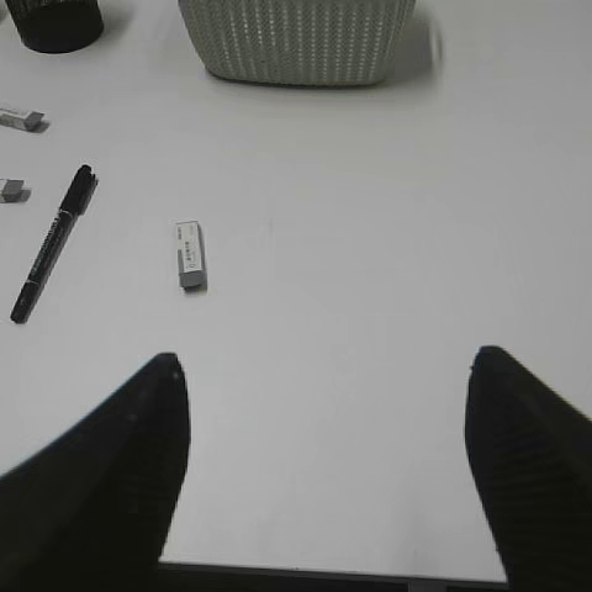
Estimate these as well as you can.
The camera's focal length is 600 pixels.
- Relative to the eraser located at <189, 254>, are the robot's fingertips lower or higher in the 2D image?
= lower
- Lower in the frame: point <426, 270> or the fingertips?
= the fingertips
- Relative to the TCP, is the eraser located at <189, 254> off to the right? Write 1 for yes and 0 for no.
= 0
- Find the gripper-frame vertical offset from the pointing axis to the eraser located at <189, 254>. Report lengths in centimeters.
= down: 8.5
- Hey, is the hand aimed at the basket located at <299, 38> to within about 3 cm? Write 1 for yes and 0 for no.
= 0
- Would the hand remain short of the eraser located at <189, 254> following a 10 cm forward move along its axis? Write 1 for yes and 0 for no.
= 1
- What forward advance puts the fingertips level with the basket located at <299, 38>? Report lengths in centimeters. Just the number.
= 43.1
